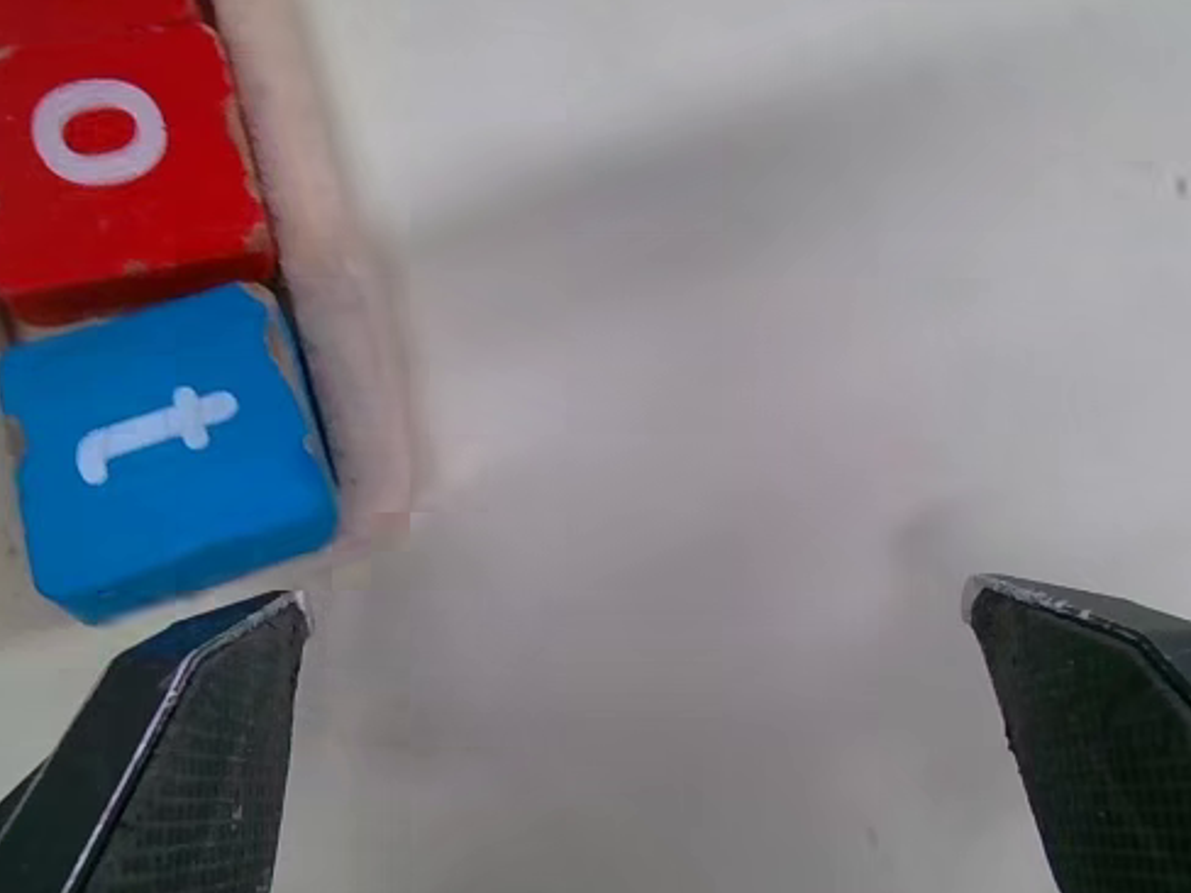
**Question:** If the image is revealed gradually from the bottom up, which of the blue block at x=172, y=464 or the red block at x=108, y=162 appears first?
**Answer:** The blue block.

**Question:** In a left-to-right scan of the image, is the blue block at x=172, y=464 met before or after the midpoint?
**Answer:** Before.

